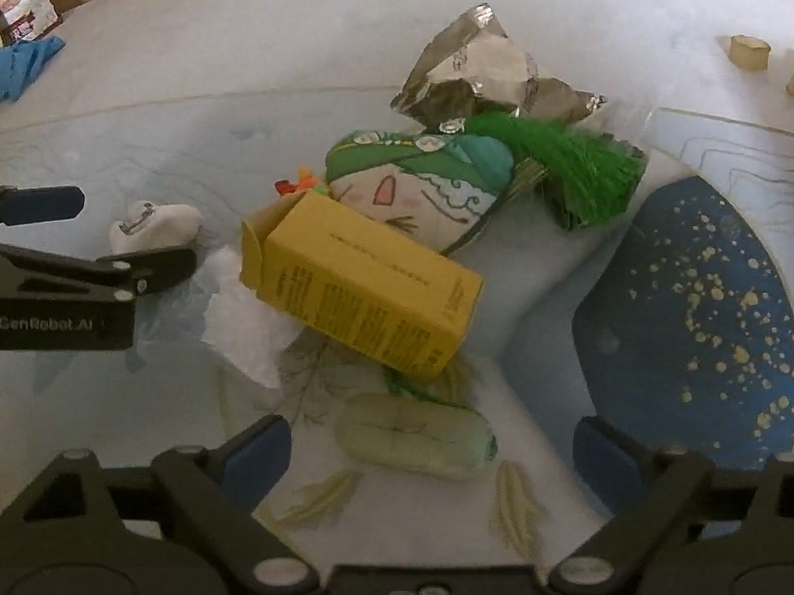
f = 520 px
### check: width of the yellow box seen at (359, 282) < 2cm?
No

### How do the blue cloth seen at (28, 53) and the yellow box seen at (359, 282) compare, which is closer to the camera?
The yellow box, I think.

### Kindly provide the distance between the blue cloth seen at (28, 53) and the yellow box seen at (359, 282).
I'd say 61.6cm.

